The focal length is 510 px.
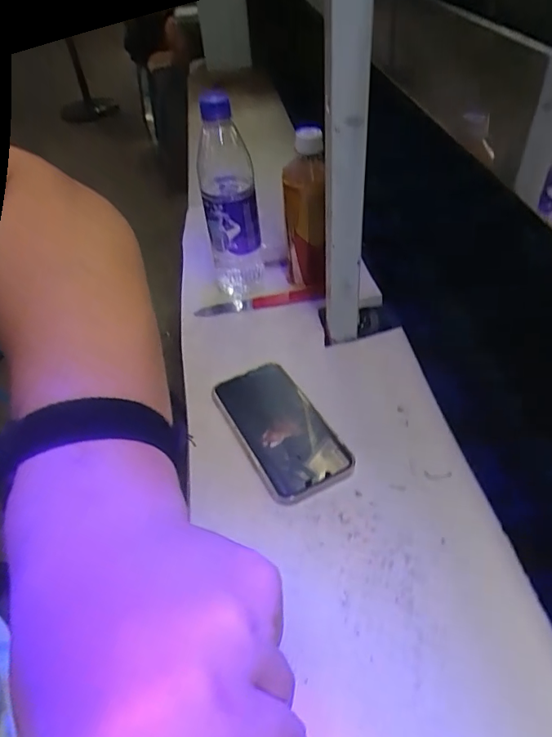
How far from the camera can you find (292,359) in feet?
1.909

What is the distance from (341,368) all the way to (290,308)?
0.393ft

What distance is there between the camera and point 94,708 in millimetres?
129

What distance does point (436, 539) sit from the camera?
1.331 feet

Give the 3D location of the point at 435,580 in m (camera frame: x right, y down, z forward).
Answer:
(0.121, 0.160, 0.384)

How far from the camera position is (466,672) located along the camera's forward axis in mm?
338

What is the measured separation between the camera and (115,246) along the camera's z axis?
1.023 ft

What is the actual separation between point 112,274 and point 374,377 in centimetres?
32.9

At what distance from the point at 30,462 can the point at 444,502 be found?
1.117 ft

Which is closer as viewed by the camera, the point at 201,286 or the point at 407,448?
the point at 407,448

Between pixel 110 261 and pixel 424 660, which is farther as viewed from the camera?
pixel 424 660

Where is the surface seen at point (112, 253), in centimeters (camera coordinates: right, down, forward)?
(-9.8, -6.9, 30.5)

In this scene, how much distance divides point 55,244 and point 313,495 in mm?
286

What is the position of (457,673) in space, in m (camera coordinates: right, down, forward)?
(0.121, 0.203, 0.338)

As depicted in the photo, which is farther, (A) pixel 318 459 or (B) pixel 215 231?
(B) pixel 215 231

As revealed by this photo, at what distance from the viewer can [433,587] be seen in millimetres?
380

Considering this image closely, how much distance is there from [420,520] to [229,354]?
0.275 m

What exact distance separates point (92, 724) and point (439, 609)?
30.5 centimetres

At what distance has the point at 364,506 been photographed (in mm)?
432

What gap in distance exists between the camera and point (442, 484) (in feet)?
1.462

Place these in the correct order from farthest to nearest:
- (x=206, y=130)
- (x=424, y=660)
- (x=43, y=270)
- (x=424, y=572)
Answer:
(x=206, y=130) → (x=424, y=572) → (x=424, y=660) → (x=43, y=270)

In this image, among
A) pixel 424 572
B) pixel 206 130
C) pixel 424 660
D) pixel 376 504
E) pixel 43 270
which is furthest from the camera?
pixel 206 130

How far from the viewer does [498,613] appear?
363mm
